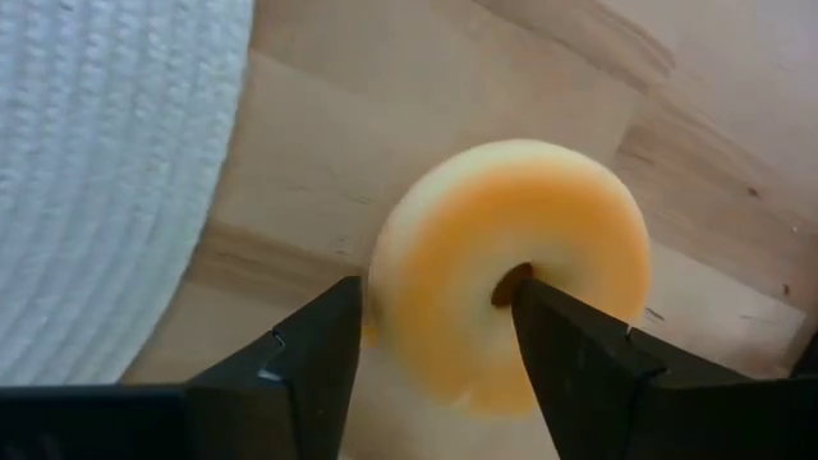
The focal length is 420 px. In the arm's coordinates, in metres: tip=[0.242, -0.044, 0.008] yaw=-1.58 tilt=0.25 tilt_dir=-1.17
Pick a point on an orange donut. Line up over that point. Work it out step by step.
Orange donut: at (511, 276)
Where the gripper would land: (447, 299)
Gap right in the picture ≈ 0.018 m
Gap up in the picture ≈ 0.005 m
Picture right, in the arm's axes = (cos(yaw), sin(yaw)) = (cos(-1.58), sin(-1.58)) = (-0.009, -1.000)
Picture up, in the arm's axes = (-sin(yaw), cos(yaw)) = (1.000, -0.009)
Move = gap right * picture right + gap up * picture up = 0.018 * (-0.009, -1.000) + 0.005 * (1.000, -0.009) = (0.005, -0.018) m
Target = tip + move = (0.242, -0.044) + (0.005, -0.018) = (0.247, -0.062) m
Length of the move = sqrt(0.005^2 + (-0.018)^2) = 0.019 m
Already lined up (within 0.02 m)? 0.019 < 0.02, so yes
